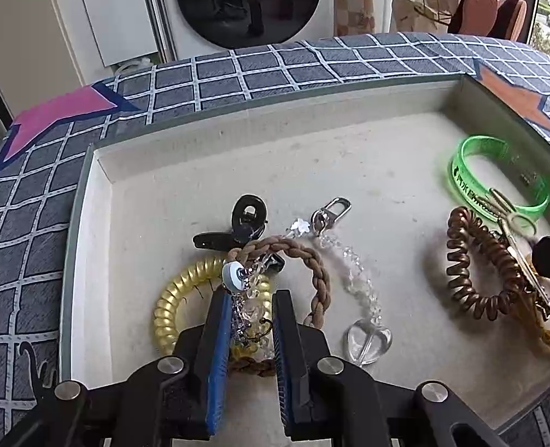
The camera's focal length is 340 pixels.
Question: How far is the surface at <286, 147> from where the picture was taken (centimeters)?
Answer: 21.9

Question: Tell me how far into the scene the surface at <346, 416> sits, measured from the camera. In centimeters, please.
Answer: 6.4

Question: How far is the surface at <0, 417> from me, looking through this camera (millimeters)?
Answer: 110

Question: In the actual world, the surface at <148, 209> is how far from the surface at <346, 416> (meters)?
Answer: 0.165

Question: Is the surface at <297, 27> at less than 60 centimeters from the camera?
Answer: no

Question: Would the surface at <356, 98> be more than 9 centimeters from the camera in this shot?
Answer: yes

